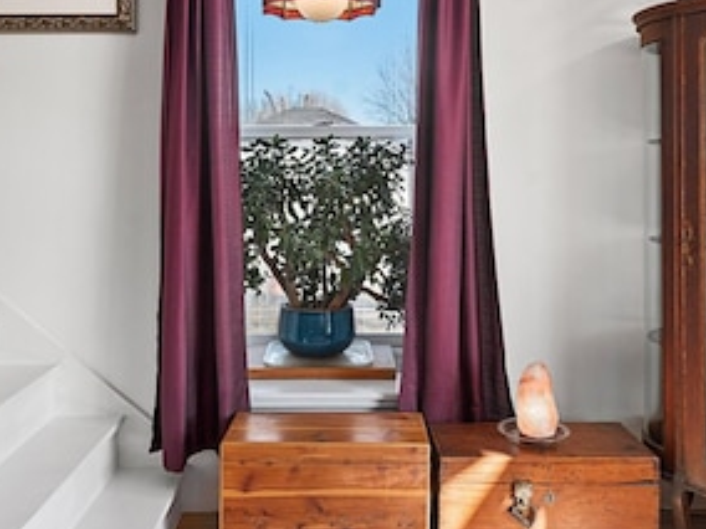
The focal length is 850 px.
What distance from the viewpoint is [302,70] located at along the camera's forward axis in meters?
3.08

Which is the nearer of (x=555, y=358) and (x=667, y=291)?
(x=667, y=291)

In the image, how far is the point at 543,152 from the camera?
2792 millimetres

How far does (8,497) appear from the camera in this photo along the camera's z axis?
2.15m

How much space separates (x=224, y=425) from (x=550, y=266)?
3.82 feet

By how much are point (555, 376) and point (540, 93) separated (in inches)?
36.8

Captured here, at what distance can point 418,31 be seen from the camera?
258 cm

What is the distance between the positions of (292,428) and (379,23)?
1.48 m

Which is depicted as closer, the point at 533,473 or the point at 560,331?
the point at 533,473

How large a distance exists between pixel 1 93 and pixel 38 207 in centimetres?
40

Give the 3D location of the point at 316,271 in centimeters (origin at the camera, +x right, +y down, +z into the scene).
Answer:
(-12, 2, 290)

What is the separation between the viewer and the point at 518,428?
2567mm

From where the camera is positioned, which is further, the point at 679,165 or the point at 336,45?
the point at 336,45

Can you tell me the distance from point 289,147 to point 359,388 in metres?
0.86

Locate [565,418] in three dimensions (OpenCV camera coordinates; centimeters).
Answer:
(70, 49, 290)

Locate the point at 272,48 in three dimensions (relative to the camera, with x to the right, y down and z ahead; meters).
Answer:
(-0.30, -0.81, 3.08)

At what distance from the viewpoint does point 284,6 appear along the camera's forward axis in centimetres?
246

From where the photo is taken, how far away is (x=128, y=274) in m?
2.82

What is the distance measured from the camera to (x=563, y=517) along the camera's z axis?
8.06 ft

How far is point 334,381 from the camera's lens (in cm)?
291

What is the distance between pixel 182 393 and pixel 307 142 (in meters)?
1.01
